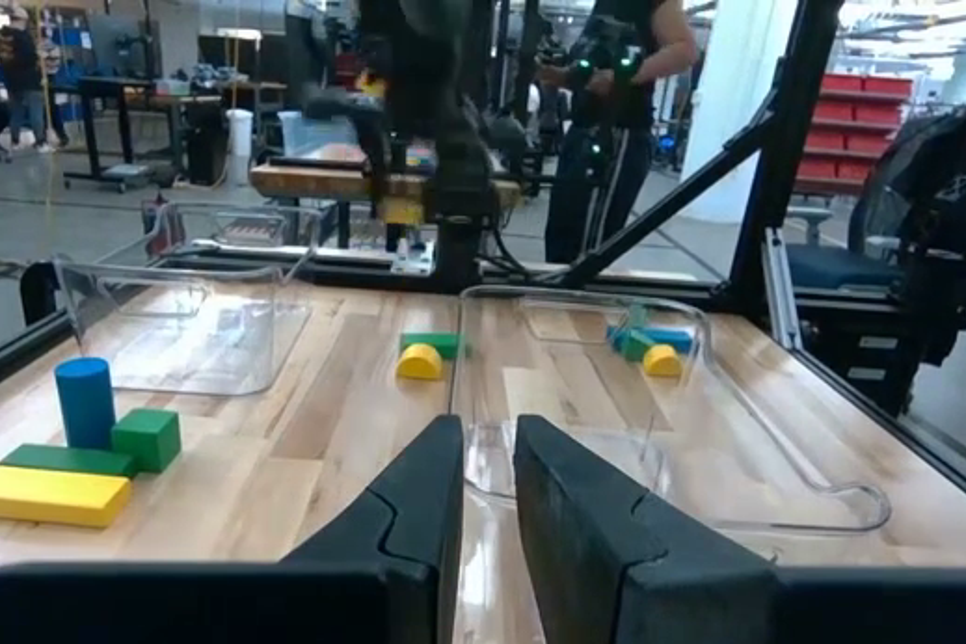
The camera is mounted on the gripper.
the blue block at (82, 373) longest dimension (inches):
2.2
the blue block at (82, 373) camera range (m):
0.367
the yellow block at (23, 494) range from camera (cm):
32.9
